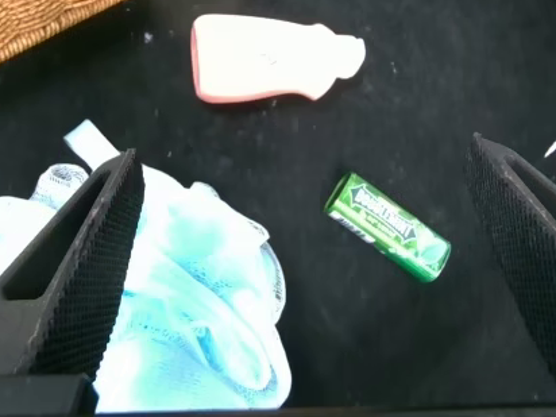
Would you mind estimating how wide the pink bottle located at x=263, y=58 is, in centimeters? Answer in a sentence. The real-world width of the pink bottle located at x=263, y=58 is close to 4.6 centimeters.
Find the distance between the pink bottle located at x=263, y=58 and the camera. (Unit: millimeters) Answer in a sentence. Seen from the camera, the pink bottle located at x=263, y=58 lies at a depth of 265 millimeters.
